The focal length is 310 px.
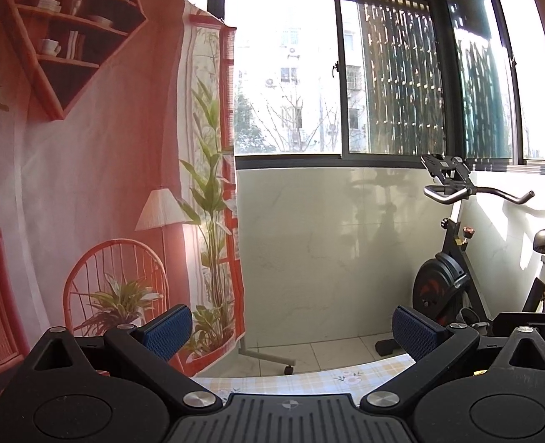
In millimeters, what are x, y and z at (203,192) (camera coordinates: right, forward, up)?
(-267, 1191, 114)

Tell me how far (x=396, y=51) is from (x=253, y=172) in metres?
1.258

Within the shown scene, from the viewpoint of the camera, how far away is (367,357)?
149.6cm

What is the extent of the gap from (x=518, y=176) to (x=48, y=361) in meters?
1.545

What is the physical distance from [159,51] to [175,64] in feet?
0.305

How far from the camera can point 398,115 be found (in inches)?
69.92

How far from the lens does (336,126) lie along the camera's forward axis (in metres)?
1.684

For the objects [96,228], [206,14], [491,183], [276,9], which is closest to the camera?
[96,228]

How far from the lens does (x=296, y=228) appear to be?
1598 mm

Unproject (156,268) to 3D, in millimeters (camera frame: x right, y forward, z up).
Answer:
(-377, 959, -148)

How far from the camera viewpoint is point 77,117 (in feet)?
2.162

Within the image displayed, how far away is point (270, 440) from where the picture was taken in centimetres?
4.8

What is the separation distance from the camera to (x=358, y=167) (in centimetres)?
162.2

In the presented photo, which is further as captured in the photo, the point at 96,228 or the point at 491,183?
the point at 491,183

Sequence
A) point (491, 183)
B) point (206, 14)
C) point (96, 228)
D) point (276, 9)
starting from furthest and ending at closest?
point (276, 9), point (491, 183), point (206, 14), point (96, 228)

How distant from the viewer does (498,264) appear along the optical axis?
4.025 ft

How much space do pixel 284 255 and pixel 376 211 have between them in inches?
21.82

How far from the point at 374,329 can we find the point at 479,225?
0.857 meters

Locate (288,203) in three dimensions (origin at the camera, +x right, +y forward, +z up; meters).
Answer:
(0.081, 1.582, 0.089)

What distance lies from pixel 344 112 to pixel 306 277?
37.20 inches

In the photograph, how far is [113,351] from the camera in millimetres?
78

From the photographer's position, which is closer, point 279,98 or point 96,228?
point 96,228

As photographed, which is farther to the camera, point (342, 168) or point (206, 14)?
point (342, 168)
